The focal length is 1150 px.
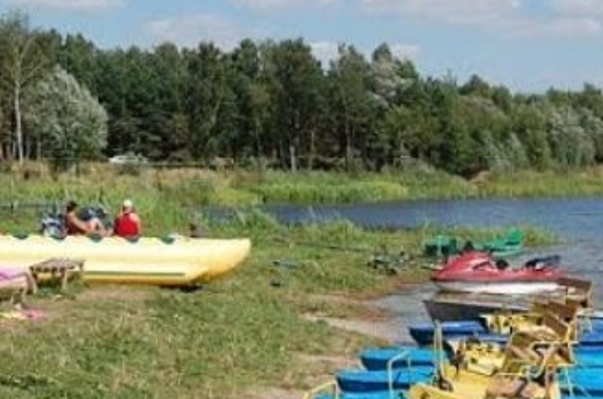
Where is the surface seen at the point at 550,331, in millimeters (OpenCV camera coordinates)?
(3656, 1938, 17011)

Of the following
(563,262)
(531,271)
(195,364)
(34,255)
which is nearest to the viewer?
(195,364)

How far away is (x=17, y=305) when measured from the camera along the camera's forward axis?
17.8 m

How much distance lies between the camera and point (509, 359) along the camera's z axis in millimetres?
14751

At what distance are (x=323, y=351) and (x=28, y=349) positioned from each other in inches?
239

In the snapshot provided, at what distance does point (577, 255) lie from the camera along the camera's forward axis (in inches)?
1679

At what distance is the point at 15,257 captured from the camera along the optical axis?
814 inches

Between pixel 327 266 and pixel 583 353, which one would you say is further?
pixel 327 266

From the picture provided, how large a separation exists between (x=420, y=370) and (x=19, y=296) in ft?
21.1

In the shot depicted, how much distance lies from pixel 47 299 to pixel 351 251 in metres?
18.1

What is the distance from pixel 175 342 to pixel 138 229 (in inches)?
260

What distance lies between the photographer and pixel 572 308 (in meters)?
18.6

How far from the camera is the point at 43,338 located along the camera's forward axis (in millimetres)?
15998

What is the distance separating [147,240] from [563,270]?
19608 mm

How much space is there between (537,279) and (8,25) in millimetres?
59917

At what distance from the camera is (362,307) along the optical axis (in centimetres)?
2708

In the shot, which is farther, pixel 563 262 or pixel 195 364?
pixel 563 262

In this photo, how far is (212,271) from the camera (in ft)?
72.4

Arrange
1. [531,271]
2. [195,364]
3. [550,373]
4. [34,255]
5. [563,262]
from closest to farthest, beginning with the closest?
[550,373]
[195,364]
[34,255]
[531,271]
[563,262]

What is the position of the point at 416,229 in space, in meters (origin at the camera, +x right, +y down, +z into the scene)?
(4.83, 1.25, 48.46)

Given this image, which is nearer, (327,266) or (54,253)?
(54,253)

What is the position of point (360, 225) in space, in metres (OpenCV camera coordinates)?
(2.68, 1.18, 52.22)

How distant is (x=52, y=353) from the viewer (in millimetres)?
15305
